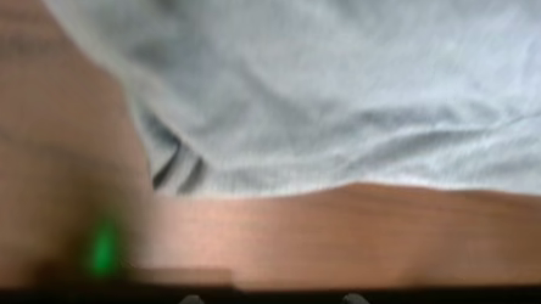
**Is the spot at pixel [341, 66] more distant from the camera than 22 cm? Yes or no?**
no

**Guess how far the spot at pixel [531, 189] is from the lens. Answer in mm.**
approximately 244 mm

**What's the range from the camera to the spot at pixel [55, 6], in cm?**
approximately 12.6 cm

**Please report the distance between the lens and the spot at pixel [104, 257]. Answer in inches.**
approximately 9.3 in

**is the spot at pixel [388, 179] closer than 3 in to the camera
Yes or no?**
no

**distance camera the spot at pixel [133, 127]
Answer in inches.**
approximately 6.5 in

